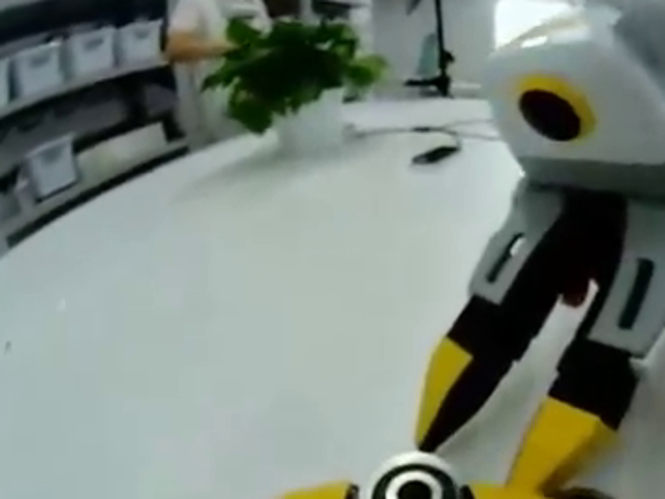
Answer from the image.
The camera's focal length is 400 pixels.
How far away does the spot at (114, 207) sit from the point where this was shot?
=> Close to 73.0 centimetres.
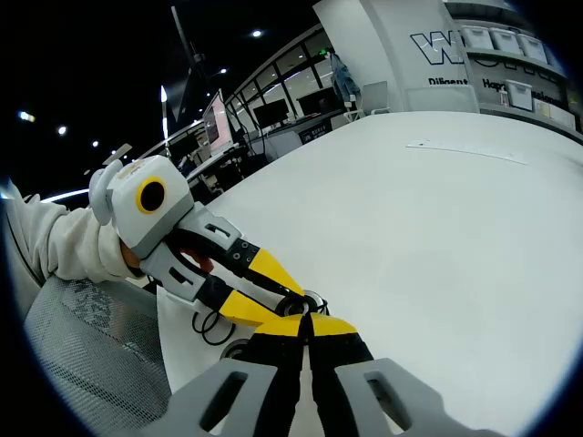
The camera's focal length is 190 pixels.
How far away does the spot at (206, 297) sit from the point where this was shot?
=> Close to 11.8 centimetres.
